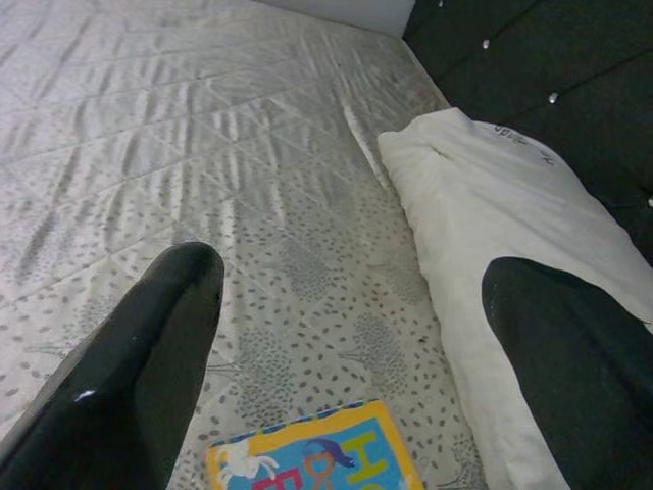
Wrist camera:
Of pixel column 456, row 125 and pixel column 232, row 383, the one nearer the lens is pixel column 232, row 383.
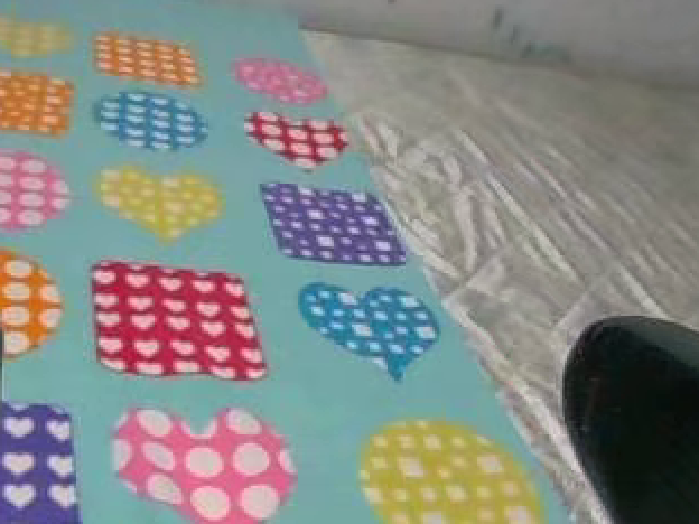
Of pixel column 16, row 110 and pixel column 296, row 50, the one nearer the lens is pixel column 16, row 110.
